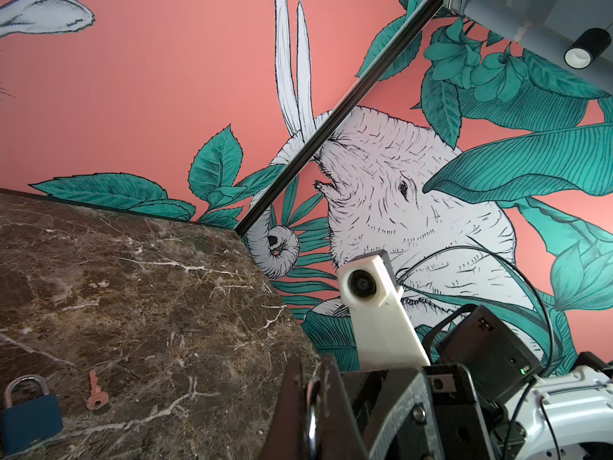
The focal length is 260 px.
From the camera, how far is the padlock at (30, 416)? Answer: Depth: 26.0 centimeters.
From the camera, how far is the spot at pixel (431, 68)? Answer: Depth: 74.8 centimeters.
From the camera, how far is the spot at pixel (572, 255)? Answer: Depth: 57.7 centimeters.
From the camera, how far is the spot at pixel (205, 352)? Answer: Depth: 46.5 centimeters.
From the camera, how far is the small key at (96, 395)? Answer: Depth: 31.3 centimeters.
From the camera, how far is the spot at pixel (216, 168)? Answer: Depth: 70.1 centimeters.
